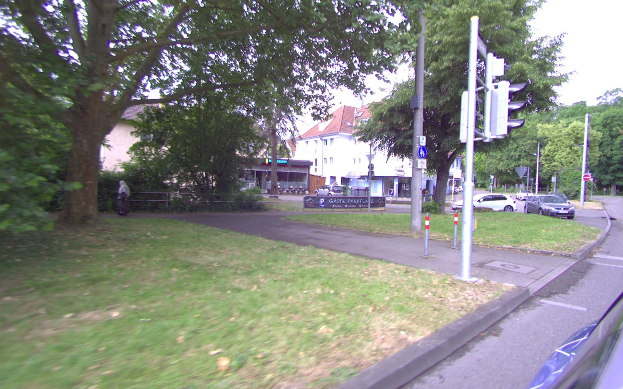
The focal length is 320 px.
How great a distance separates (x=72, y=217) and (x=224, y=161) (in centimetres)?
996

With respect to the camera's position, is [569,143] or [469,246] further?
[569,143]

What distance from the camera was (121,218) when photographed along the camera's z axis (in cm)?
1257

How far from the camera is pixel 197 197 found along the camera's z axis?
18.8 meters

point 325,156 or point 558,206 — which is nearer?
point 558,206

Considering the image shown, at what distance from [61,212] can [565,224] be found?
17.7 meters

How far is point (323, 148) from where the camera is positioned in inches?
2006

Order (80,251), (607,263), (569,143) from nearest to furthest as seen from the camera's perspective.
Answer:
(80,251), (607,263), (569,143)

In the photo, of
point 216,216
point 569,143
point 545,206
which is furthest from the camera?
point 569,143

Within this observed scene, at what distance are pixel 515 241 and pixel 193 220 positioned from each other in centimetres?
1130

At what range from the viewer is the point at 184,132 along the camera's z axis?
16763mm

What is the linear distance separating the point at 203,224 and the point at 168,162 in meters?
9.02

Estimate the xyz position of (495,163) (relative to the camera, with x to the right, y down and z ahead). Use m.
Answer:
(44.81, -6.13, 76.56)

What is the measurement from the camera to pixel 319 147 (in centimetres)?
5104

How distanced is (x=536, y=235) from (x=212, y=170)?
51.7 feet

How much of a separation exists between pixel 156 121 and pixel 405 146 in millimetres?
14670

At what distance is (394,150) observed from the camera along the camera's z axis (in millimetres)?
19966

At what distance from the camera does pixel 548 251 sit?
310 inches

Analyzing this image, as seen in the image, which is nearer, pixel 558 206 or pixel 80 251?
pixel 80 251

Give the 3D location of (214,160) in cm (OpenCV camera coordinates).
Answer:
(-504, -160, 1751)

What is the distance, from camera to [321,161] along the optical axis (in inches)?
2016

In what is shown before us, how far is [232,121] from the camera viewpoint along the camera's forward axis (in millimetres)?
18795

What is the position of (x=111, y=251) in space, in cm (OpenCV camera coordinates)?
(-374, 112, 615)
